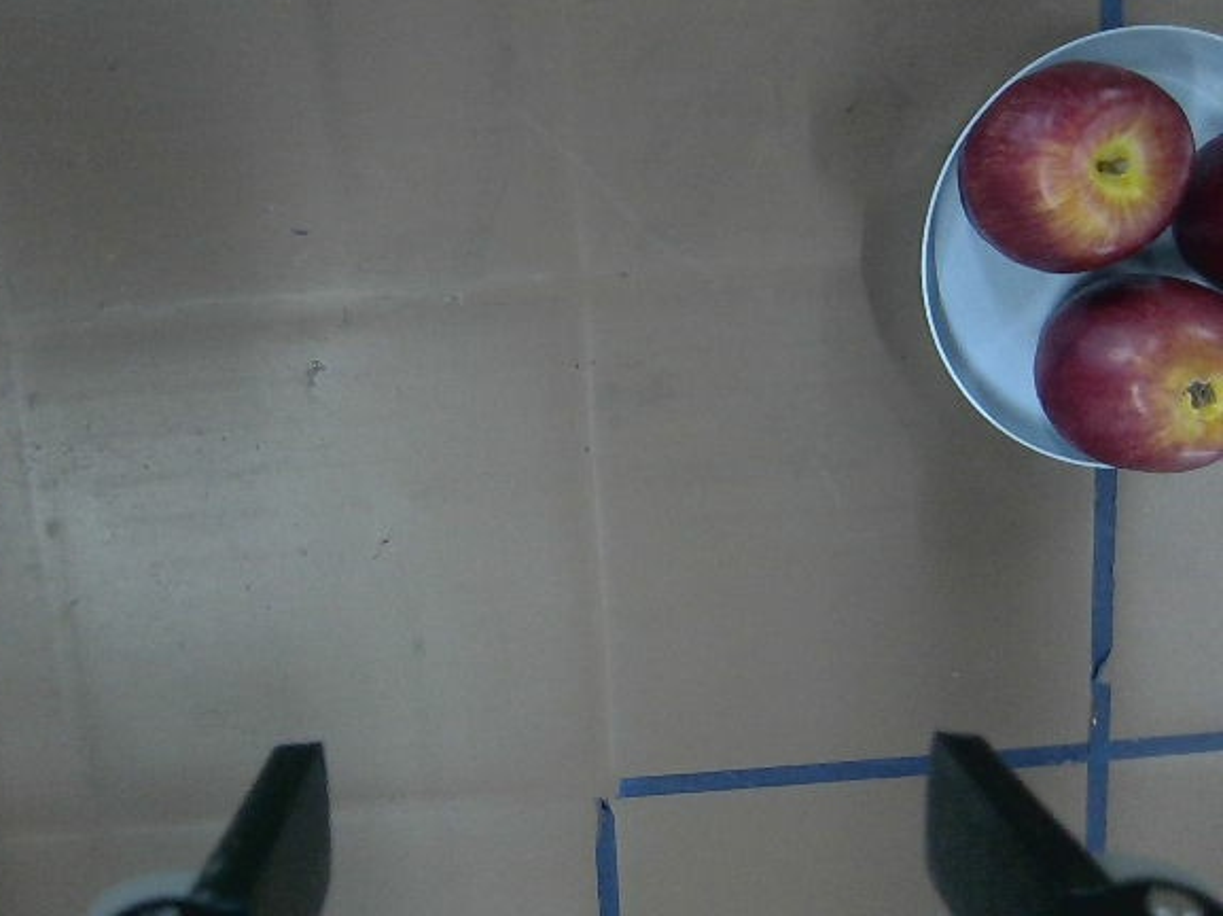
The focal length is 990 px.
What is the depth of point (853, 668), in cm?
46.2
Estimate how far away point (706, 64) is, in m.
0.42
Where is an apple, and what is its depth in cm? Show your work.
Location: (1075, 164)
Opposite edges: (977, 121), (1173, 211)
Size in the image = sqrt((1173 - 977)**2 + (211 - 121)**2) = 216 px
Physical size ~ 7.7 cm
Depth = focal length * physical size / size in the image = 990 * 7.7 / 216 = 35.3 cm
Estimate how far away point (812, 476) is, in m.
0.45
